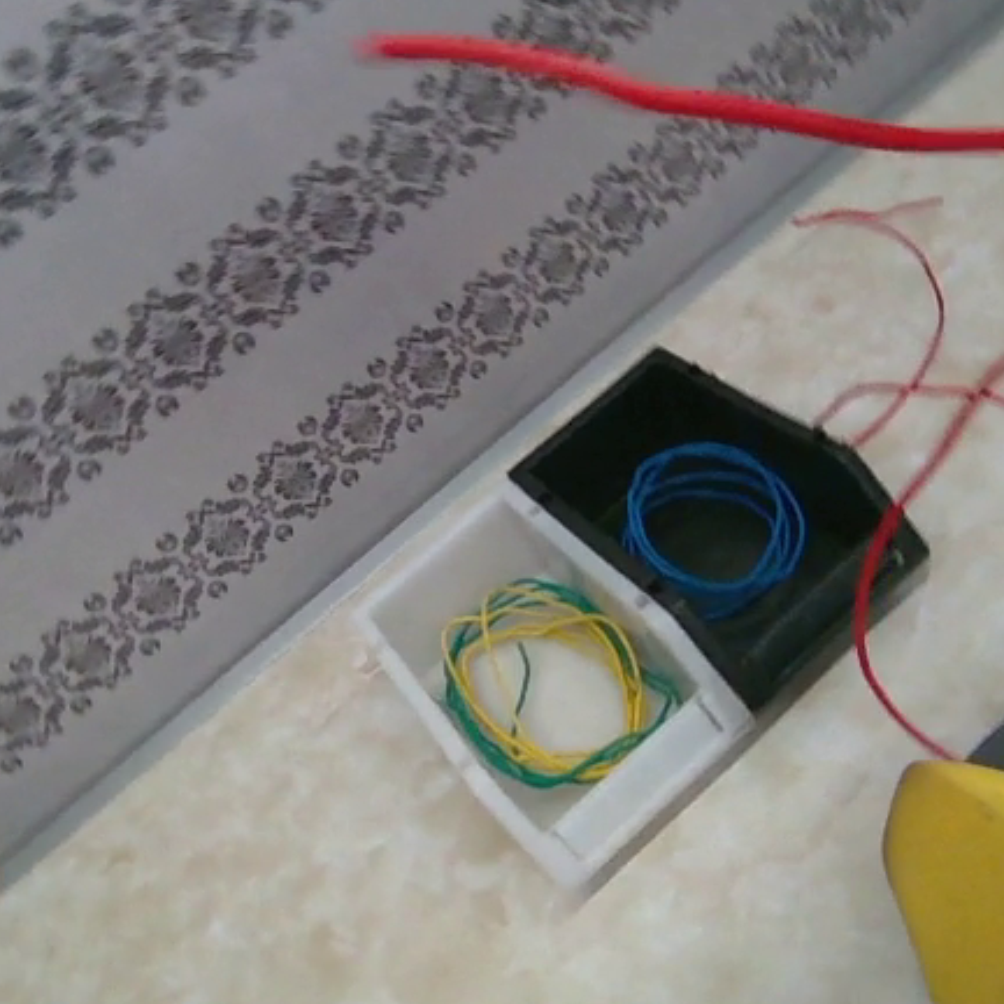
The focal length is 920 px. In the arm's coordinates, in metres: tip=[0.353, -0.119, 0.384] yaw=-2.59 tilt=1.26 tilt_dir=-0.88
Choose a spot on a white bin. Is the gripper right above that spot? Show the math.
White bin: at (398, 605)
Going straight down, the gripper lands: below the picture
Gap right in the picture ≈ -0.149 m
Gap up in the picture ≈ 0.269 m
Picture right, in the arm's axes = (cos(yaw), sin(yaw)) = (cos(-2.59), sin(-2.59)) = (-0.852, -0.524)
Picture up, in the arm's axes = (-sin(yaw), cos(yaw)) = (0.524, -0.852)
Move = gap right * picture right + gap up * picture up = -0.149 * (-0.852, -0.524) + 0.269 * (0.524, -0.852) = (0.268, -0.151) m
Goal = tip + move = (0.353, -0.119) + (0.268, -0.151) = (0.621, -0.270) m
Length of the move = sqrt(0.268^2 + (-0.151)^2) = 0.308 m
Lined up (within 0.02 m)? 0.308 >= 0.02, so no
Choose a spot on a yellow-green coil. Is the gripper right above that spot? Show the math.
Yellow-green coil: at (556, 684)
Going straight down, the gripper lands: below the picture
Gap right in the picture ≈ -0.080 m
Gap up in the picture ≈ 0.237 m
Picture right, in the arm's axes = (cos(yaw), sin(yaw)) = (cos(-2.59), sin(-2.59)) = (-0.852, -0.524)
Picture up, in the arm's axes = (-sin(yaw), cos(yaw)) = (0.524, -0.852)
Move = gap right * picture right + gap up * picture up = -0.080 * (-0.852, -0.524) + 0.237 * (0.524, -0.852) = (0.192, -0.160) m
Goal = tip + move = (0.353, -0.119) + (0.192, -0.160) = (0.545, -0.279) m
Length of the move = sqrt(0.192^2 + (-0.160)^2) = 0.250 m
Lined up (within 0.02 m)? 0.250 >= 0.02, so no
